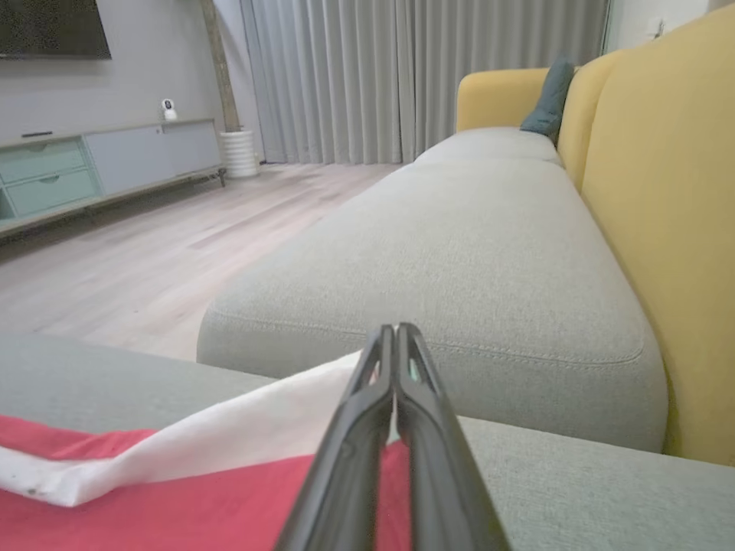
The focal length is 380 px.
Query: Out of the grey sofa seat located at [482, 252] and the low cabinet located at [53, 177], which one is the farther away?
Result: The low cabinet
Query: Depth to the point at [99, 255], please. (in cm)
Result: 179.1 cm
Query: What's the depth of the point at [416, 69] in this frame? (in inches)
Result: 130.1 in
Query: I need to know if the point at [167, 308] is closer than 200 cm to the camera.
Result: Yes
